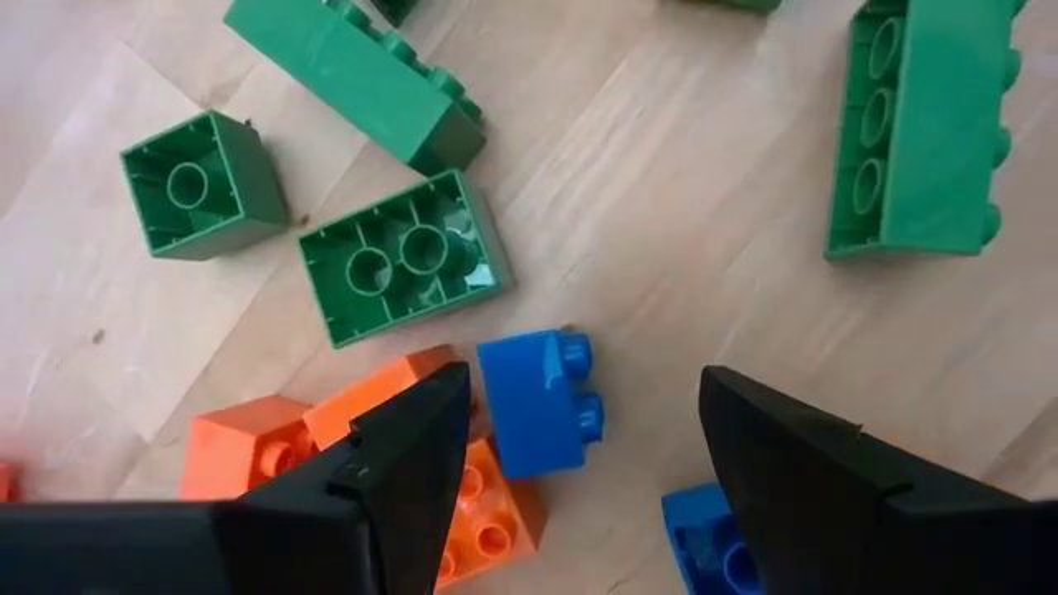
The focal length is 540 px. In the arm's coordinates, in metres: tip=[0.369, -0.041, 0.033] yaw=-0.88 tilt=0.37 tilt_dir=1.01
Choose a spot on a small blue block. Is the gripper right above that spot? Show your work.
Small blue block: at (538, 404)
Going straight down, the gripper lands at: (586, 379)
Offset right in the image ≈ -0.012 m
Offset up in the image ≈ -0.005 m
Image right, in the arm's axes = (cos(yaw), sin(yaw)) = (cos(-0.88), sin(-0.88)) = (0.637, -0.771)
Image up, in the arm's axes = (-sin(yaw), cos(yaw)) = (0.771, 0.637)
Move = offset right × image right + offset up × image up = -0.012 × (0.637, -0.771) + (-0.005) × (0.771, 0.637) = (-0.011, 0.006) m
New position = tip + move = (0.369, -0.041) + (-0.011, 0.006) = (0.358, -0.035) m
Length of the move = √((-0.011)² + 0.006²) = 0.013 m
Lined up (within 0.02 m)? 0.013 < 0.02, so yes
